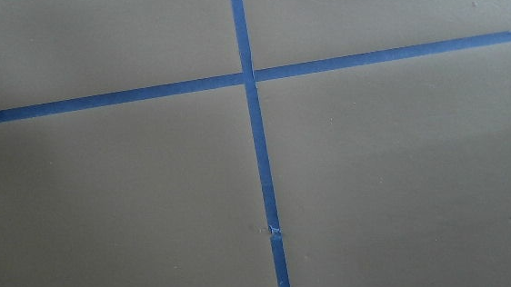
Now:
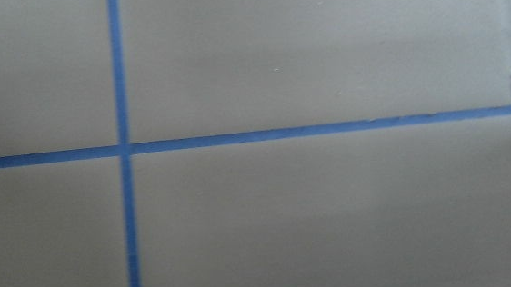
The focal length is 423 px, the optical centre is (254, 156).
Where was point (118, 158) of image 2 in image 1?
[243, 86]
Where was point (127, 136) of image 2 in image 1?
[251, 63]
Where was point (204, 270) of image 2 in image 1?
[340, 199]
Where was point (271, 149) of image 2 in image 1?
[403, 68]
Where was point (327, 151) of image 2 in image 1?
[464, 67]
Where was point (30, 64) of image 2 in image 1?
out of view
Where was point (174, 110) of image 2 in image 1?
[297, 31]
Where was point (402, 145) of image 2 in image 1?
out of view
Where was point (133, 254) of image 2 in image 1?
[266, 185]
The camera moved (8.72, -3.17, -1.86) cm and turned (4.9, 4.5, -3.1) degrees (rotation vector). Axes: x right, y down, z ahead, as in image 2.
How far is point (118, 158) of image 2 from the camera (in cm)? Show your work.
In image 1: (243, 86)
Lens distortion: small
Without the rotation = (243, 86) rotated by (-4.9, -4.5, 3.1) degrees = (213, 121)
Parallax in x = 213 - 118 = 95 px
Pixels from centre = 213 - 254 = -41 px
Depth = (focal length * move right - pixels from centre * move ahead) / parallax = (423 * 8.72 - (-41) * (-1.86)) / 95 = (3688.56 - 76.26) / 95 = 3612.3 / 95 = 38.0 cm
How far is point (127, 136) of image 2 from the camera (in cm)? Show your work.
In image 1: (251, 63)
Lens distortion: small
Without the rotation = (251, 63) rotated by (-4.9, -4.5, 3.1) degrees = (222, 99)
Parallax in x = 222 - 127 = 95 px
Pixels from centre = 222 - 254 = -32 px
Depth = (focal length * move right - pixels from centre * move ahead) / parallax = (423 * 8.72 - (-32) * (-1.86)) / 95 = (3688.56 - 59.52) / 95 = 3629.04 / 95 = 38.2 cm
